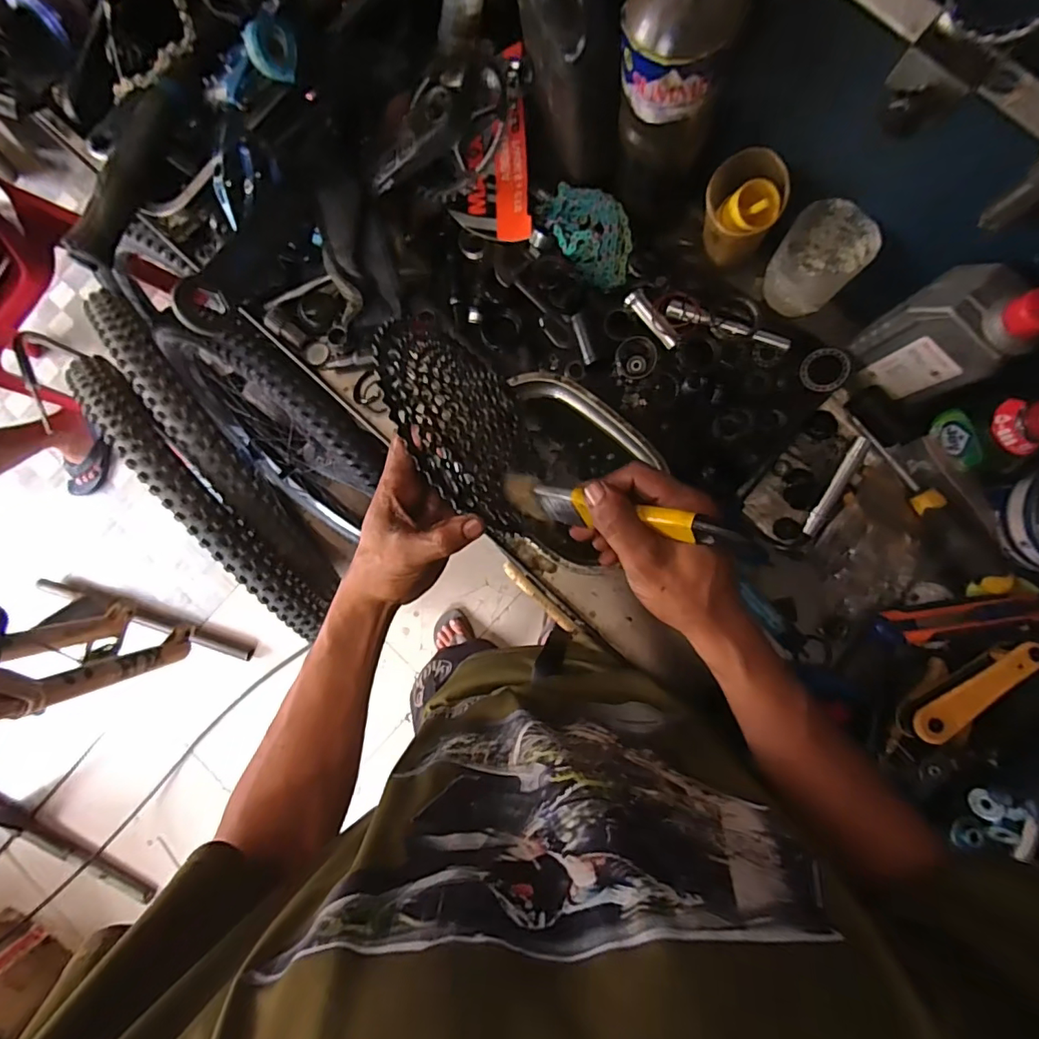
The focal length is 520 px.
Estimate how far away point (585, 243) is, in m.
0.52
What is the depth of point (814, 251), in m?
0.45
